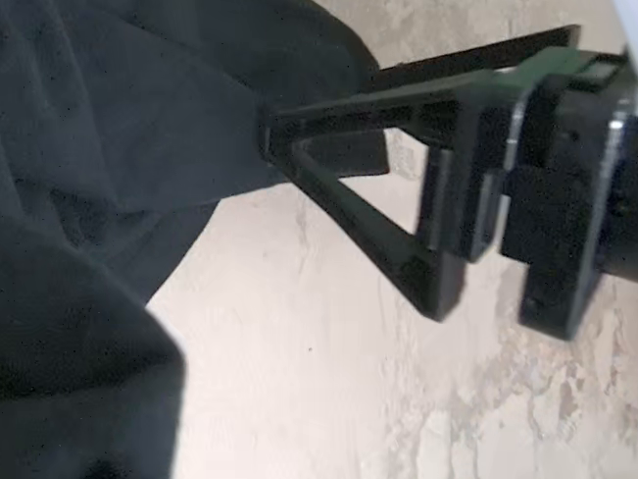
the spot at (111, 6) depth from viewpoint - 24.9 centimeters
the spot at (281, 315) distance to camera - 30.3 centimeters
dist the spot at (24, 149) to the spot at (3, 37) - 3.8 centimeters
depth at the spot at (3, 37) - 20.2 centimeters
